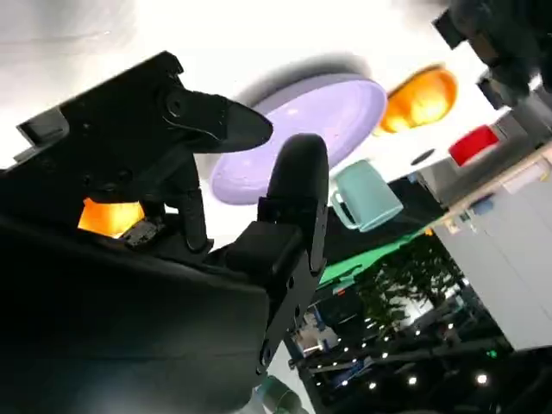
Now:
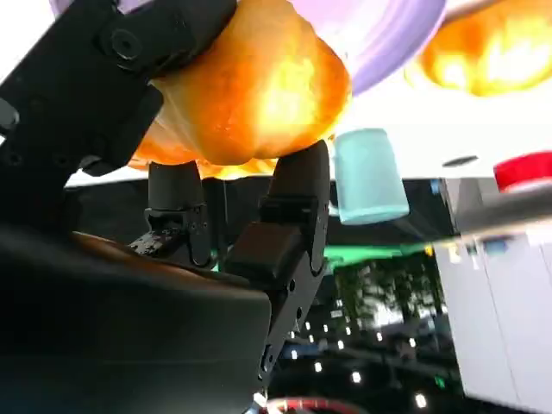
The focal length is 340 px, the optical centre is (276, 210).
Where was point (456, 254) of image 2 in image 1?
[453, 225]
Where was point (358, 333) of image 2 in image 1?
[396, 336]
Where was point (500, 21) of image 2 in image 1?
[412, 95]
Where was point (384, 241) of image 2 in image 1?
[389, 237]
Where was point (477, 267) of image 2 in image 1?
[475, 230]
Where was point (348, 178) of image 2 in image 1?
[354, 200]
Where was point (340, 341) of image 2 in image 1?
[384, 353]
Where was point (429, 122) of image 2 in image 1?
[392, 144]
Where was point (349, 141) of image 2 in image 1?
[345, 175]
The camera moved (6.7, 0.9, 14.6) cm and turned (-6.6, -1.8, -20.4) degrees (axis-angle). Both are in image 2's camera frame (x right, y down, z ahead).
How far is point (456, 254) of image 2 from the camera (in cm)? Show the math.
In image 1: (453, 225)
Lens distortion: small
Without the rotation = (453, 225) rotated by (6.6, 1.8, 20.4) degrees = (455, 250)
Shift in y = 250 - 254 = -4 px, too small to triangulate
Depth: about 228.3 cm
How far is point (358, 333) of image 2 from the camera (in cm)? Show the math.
In image 1: (396, 336)
Lens distortion: small
Without the rotation = (396, 336) rotated by (6.6, 1.8, 20.4) degrees = (359, 329)
Shift in y = 329 - 333 = -4 px, too small to triangulate
Depth: about 377.9 cm
